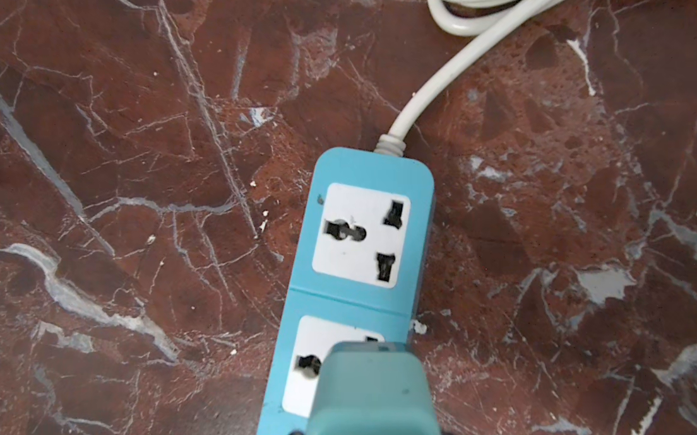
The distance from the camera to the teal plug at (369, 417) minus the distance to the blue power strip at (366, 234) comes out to -9cm.
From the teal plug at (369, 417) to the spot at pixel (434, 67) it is 16cm.
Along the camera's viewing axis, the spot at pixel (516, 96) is 19cm out.
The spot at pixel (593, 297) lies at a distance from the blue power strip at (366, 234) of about 10cm.
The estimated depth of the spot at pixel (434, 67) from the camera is 20cm.
